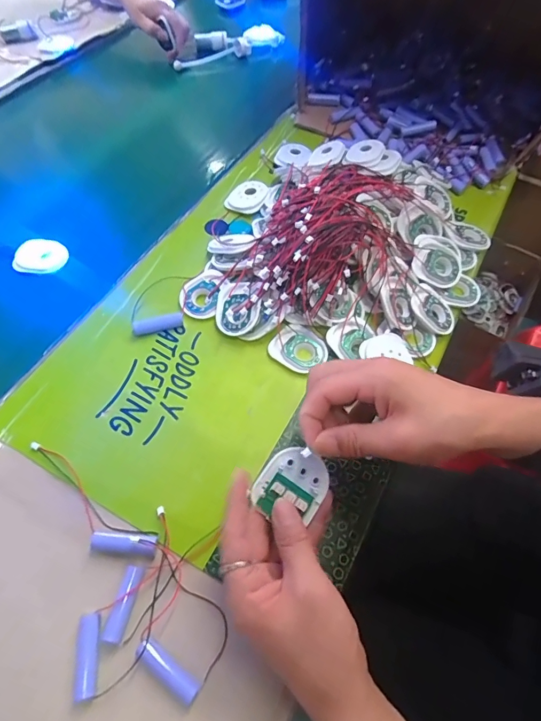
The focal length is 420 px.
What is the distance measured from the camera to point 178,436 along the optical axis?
38.3 cm

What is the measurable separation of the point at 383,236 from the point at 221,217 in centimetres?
21.3

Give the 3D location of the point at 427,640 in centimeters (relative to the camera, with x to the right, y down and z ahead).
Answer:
(14.3, 25.5, 38.0)

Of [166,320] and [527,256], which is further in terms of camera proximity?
[527,256]

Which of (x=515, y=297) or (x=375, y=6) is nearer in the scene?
(x=375, y=6)

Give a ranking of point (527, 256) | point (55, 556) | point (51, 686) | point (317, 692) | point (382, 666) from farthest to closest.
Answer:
point (527, 256)
point (382, 666)
point (55, 556)
point (51, 686)
point (317, 692)

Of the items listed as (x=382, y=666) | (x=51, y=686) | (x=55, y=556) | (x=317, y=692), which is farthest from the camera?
(x=382, y=666)

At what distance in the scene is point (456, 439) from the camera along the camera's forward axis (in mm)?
275

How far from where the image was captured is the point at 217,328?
0.441 m

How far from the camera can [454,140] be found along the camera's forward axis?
0.606 m

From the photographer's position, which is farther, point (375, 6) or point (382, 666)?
point (375, 6)

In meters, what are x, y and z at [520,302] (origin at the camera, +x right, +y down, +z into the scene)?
(0.759, -0.176, 1.269)

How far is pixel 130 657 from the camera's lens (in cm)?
29.7

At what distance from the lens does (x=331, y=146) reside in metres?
0.582

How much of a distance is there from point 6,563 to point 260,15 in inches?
48.69

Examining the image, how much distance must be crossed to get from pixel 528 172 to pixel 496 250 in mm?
257

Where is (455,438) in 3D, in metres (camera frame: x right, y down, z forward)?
(0.122, 0.051, 0.275)

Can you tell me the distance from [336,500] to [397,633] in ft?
0.487

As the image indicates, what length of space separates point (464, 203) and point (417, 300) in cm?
21.4

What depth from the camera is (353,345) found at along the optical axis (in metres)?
0.427

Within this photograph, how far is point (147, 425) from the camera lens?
1.271 feet

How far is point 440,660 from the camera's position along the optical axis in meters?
0.371

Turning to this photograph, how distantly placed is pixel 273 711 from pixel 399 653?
0.148m
